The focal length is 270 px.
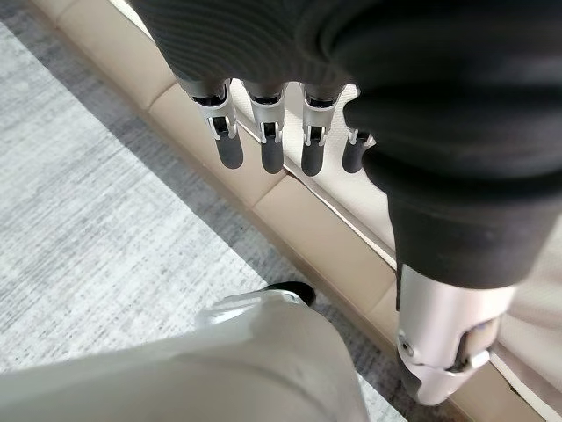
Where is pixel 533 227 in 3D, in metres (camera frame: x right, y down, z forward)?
(0.047, 0.000, 0.052)

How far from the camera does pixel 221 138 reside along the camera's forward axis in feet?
0.513

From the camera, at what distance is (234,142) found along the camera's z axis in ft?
0.534

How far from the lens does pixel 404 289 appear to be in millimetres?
74

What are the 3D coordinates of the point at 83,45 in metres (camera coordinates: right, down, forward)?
(-0.326, -0.292, 0.442)

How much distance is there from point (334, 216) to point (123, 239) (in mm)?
438

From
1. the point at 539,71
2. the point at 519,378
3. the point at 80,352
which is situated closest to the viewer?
the point at 539,71

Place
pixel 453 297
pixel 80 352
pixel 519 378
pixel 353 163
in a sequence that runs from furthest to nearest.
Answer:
pixel 80 352, pixel 519 378, pixel 353 163, pixel 453 297

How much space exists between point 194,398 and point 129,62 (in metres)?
0.500

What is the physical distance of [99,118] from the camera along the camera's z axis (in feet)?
2.072

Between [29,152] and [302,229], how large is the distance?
616 mm

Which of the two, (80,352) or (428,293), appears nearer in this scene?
(428,293)

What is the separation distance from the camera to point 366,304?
39.3 centimetres

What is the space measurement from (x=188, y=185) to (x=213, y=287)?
235 mm

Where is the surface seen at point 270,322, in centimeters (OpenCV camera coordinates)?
(-1.1, 6.5, 18.7)

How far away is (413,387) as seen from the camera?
0.083 metres

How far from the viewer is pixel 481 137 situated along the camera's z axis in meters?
0.044

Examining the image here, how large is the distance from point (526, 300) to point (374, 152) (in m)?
0.348

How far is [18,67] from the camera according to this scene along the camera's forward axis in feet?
2.079

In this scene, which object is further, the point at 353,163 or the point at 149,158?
the point at 149,158

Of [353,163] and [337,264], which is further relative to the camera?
[337,264]

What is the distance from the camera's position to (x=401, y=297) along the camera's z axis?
7.6 centimetres

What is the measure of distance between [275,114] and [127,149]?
0.600 metres
